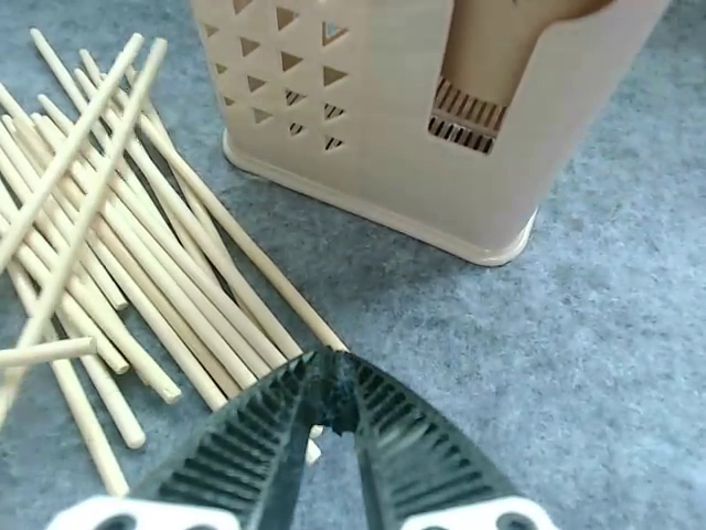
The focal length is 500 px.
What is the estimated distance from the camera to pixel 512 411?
17.7 centimetres

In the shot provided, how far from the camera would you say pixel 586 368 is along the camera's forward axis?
0.188 m

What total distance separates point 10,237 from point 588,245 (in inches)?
9.14

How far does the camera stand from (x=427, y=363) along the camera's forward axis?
7.24 inches

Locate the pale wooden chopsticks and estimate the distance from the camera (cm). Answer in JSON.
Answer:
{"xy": [145, 254], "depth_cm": 18.8}

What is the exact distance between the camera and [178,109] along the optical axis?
24.1 centimetres

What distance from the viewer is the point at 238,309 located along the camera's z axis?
0.594 ft

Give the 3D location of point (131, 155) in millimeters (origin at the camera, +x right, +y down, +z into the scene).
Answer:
(-102, -48, 217)

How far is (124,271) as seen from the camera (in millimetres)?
190

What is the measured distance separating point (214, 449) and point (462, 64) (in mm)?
121

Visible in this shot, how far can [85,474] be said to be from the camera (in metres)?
0.157

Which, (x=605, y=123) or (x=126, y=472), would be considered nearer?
(x=126, y=472)

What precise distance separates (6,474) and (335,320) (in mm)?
116

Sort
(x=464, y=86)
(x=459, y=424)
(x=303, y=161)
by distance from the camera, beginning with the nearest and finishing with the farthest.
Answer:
(x=464, y=86), (x=459, y=424), (x=303, y=161)

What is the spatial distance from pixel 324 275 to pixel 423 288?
4.0 centimetres

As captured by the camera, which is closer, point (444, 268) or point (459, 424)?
point (459, 424)

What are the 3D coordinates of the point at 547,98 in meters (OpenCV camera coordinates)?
(0.051, -0.047, 0.140)

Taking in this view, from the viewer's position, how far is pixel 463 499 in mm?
78
